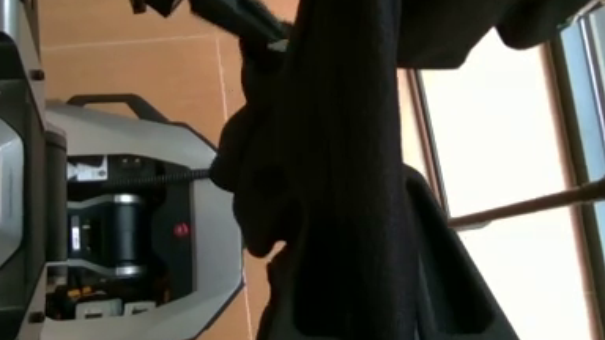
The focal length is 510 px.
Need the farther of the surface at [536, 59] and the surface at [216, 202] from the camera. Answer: the surface at [536, 59]
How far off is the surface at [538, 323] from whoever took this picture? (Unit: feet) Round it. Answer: 4 ft
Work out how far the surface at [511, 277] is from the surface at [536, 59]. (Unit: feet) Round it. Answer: 2 ft
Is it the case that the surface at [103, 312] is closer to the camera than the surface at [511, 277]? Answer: yes
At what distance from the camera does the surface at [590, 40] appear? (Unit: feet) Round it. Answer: 4 ft
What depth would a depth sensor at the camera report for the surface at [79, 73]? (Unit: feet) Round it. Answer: 4 ft
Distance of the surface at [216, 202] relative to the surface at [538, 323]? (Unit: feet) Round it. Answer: 3 ft
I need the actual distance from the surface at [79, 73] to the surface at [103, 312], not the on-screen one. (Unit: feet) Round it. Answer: 2 ft
